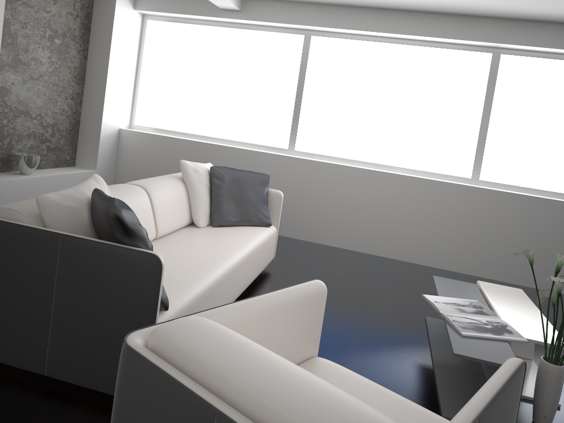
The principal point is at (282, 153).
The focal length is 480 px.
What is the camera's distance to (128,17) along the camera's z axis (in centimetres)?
556

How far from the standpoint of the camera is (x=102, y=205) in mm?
2100

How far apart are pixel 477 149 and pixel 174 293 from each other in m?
3.72

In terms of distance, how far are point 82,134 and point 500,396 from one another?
16.9ft

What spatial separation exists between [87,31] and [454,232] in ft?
14.6

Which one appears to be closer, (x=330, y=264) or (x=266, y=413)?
(x=266, y=413)

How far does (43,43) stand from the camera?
15.6ft

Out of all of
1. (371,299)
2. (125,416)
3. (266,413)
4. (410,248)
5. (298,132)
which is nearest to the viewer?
(266,413)

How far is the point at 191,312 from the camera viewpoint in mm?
2282

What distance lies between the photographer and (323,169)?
5.13 metres

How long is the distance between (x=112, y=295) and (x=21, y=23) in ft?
11.6

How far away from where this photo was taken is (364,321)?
127 inches

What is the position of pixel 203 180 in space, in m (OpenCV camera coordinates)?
(-0.60, 0.21, 3.73)

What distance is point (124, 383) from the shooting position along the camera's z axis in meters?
1.16

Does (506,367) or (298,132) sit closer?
(506,367)

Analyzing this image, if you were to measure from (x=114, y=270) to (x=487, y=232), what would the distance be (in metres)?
3.88

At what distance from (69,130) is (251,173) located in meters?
2.50

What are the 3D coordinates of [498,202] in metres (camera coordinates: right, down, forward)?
(2.09, 0.48, 4.69)

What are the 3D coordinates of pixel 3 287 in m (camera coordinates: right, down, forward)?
(-1.17, 0.56, 2.04)

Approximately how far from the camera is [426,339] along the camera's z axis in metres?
3.09

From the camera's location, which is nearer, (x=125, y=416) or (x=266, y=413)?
(x=266, y=413)

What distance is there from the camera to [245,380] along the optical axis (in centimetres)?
101

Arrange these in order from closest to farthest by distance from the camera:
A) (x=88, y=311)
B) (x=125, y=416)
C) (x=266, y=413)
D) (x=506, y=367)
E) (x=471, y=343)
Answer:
1. (x=266, y=413)
2. (x=125, y=416)
3. (x=506, y=367)
4. (x=88, y=311)
5. (x=471, y=343)
